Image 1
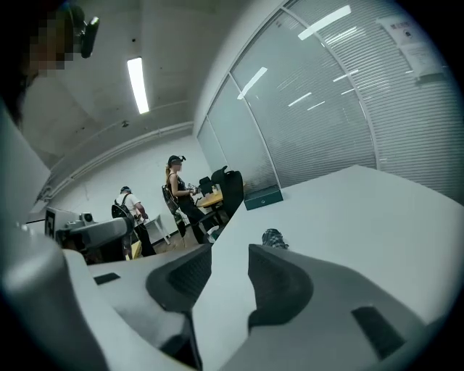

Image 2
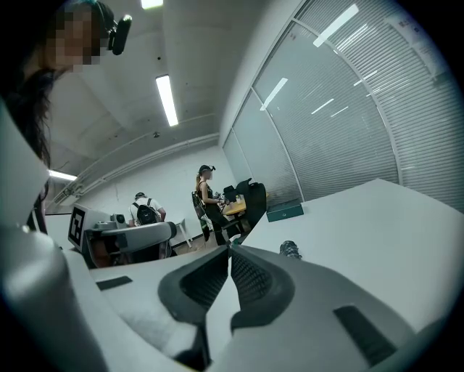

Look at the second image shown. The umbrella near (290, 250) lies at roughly 0.31 metres from the camera.
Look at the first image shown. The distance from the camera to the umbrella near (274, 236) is 0.29 metres.
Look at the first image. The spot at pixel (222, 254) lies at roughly 0.40 metres from the camera.
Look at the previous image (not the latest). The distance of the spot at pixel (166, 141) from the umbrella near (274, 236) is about 3.47 metres.
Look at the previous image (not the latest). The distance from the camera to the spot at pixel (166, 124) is 2.62 metres.
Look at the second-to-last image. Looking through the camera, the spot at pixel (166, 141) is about 2.72 metres away.
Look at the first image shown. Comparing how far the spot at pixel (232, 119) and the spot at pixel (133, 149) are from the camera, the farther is the spot at pixel (133, 149).
